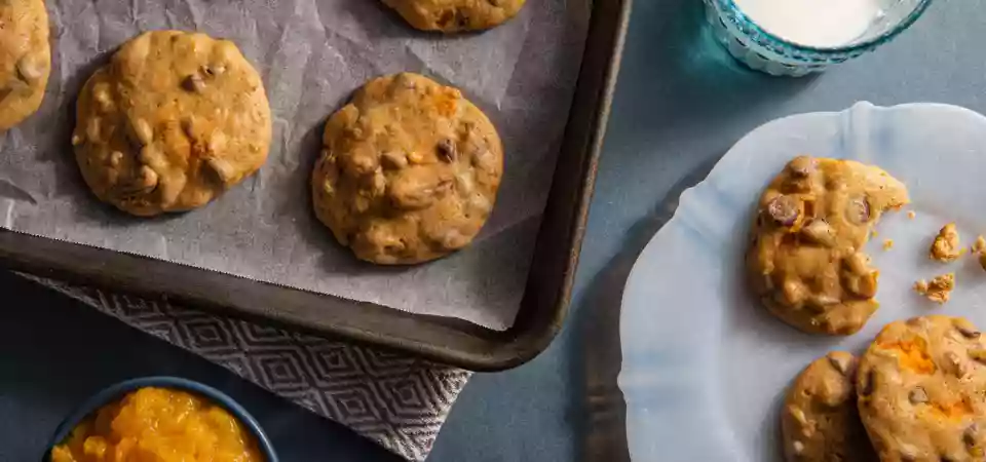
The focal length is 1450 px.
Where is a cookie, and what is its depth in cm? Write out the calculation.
Location: (171, 123)
Edges: (80, 166), (259, 78)
Size in pixels = sqrt((259 - 80)**2 + (166 - 78)**2) = 199 px
True size ~ 7.0 cm
Distance = focal length * true size / size in pixels = 1450 * 7.0 / 199 = 51.0 cm
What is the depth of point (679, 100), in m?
0.551
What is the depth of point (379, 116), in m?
0.509
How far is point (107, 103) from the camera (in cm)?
50.8
